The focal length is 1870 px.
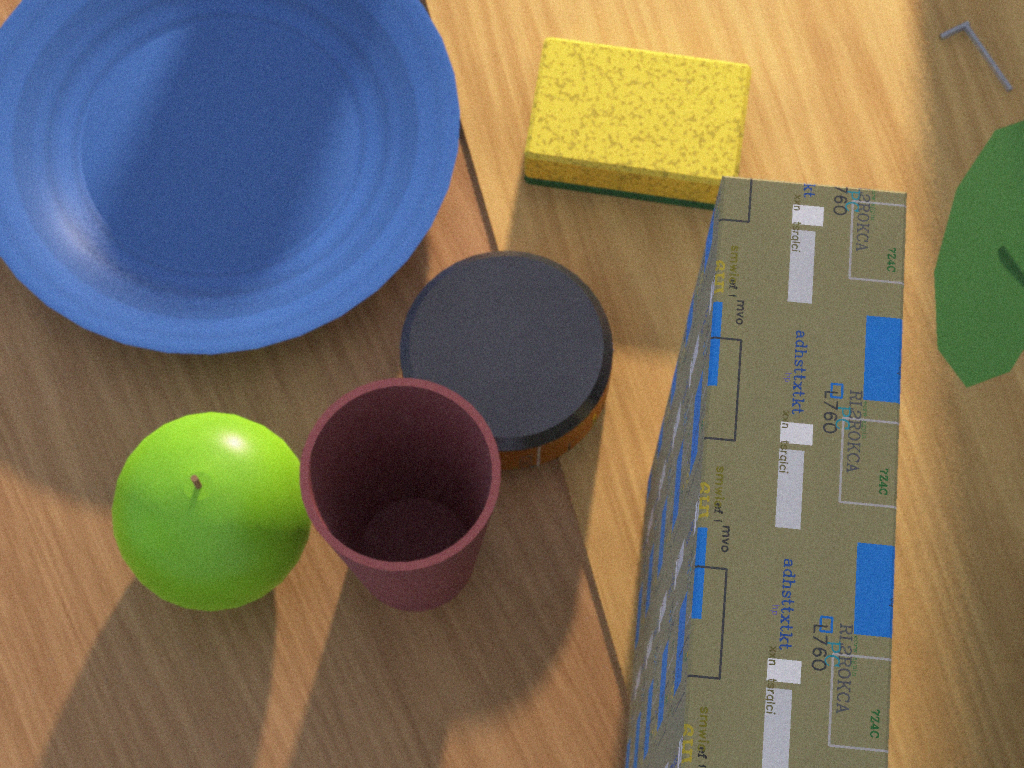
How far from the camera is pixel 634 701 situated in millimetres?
694

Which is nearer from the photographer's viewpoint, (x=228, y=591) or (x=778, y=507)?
(x=778, y=507)

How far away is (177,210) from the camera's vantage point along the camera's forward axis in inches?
31.35

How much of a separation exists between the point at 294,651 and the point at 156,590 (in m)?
0.065

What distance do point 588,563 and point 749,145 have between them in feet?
0.650

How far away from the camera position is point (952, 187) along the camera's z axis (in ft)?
2.629

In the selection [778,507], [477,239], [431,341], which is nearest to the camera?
[778,507]

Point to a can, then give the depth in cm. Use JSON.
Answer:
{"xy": [514, 350], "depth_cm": 73.9}

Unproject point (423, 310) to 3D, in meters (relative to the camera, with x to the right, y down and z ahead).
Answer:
(-0.035, -0.029, 0.745)

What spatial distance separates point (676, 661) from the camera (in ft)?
1.601

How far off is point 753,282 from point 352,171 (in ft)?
1.165

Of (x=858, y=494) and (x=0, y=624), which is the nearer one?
(x=858, y=494)

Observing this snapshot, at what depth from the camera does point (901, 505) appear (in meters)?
0.755

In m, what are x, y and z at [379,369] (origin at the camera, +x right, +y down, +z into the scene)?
(-0.055, -0.006, 0.777)

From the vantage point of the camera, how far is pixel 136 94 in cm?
81.5

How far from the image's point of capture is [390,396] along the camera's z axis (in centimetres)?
66.4

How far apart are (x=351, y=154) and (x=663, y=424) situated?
0.699 ft

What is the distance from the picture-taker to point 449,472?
717mm

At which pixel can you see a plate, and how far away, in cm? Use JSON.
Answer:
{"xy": [219, 161], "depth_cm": 80.4}
